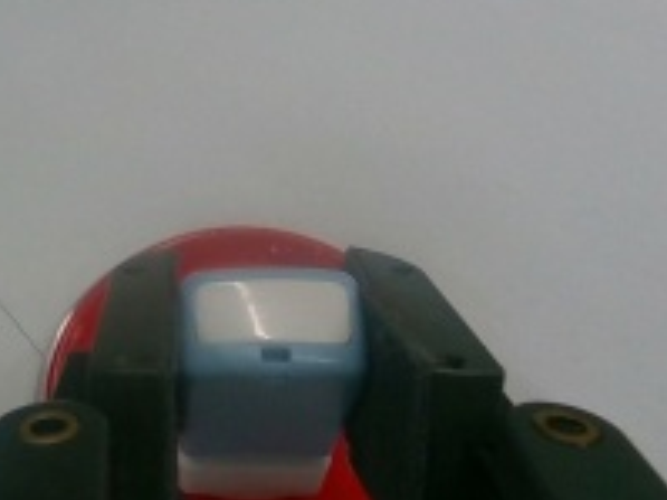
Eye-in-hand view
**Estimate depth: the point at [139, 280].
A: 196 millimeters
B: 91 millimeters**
B

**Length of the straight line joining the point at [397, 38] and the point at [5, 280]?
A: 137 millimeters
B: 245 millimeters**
A

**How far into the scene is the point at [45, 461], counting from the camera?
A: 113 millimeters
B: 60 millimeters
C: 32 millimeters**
B

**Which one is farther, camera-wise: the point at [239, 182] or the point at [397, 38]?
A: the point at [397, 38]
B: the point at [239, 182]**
A

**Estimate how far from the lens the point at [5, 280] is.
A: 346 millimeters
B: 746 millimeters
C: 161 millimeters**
C

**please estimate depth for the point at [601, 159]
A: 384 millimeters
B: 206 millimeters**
B

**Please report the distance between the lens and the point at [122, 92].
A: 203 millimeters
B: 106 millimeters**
A

